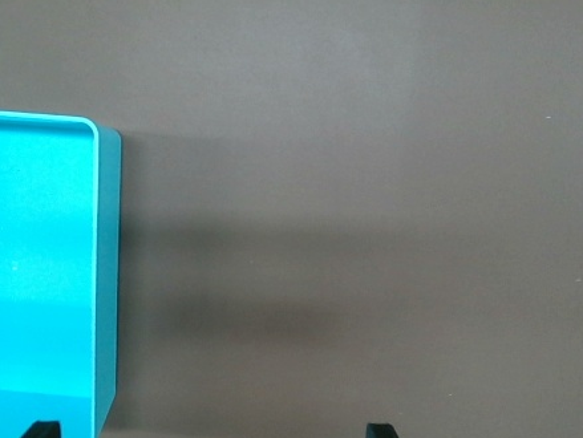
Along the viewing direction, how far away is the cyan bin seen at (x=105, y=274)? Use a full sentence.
Relative to the camera, the cyan bin seen at (x=105, y=274) sits at a depth of 47.4 centimeters.
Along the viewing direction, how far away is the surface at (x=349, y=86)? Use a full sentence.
Relative to the camera, the surface at (x=349, y=86) sits at a depth of 51.8 centimeters.
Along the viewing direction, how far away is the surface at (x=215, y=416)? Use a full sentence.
Relative to the camera, the surface at (x=215, y=416) sits at a depth of 57.2 centimeters.
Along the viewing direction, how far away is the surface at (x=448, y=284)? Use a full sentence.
Relative to the camera, the surface at (x=448, y=284) sits at a depth of 55.8 centimeters.
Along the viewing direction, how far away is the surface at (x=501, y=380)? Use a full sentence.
Relative to the camera, the surface at (x=501, y=380) sits at a depth of 58.0 centimeters.
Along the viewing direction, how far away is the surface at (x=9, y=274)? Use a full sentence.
Relative to the camera, the surface at (x=9, y=274) sits at a depth of 52.9 centimeters.
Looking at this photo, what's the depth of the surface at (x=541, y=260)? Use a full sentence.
The distance between the lens and the surface at (x=541, y=260) is 55.8 centimeters.
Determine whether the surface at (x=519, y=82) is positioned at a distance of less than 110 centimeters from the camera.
yes
